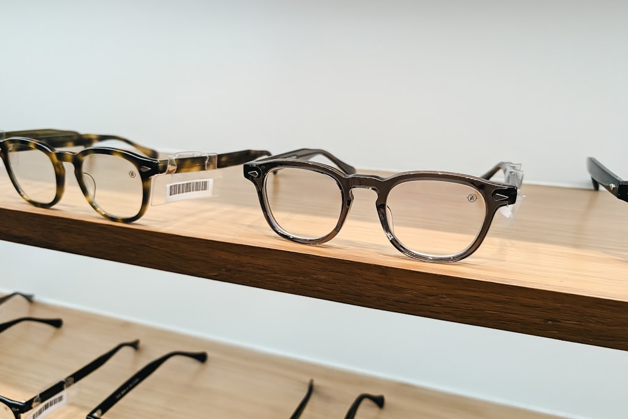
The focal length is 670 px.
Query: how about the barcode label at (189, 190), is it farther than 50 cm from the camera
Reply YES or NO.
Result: NO
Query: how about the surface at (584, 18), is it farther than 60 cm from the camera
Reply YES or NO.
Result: NO
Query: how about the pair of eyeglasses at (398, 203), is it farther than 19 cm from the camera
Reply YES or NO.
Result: YES
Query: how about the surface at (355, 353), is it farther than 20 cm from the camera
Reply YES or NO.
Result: YES
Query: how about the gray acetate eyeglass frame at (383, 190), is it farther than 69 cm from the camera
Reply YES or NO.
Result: NO
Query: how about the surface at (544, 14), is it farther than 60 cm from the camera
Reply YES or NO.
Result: NO
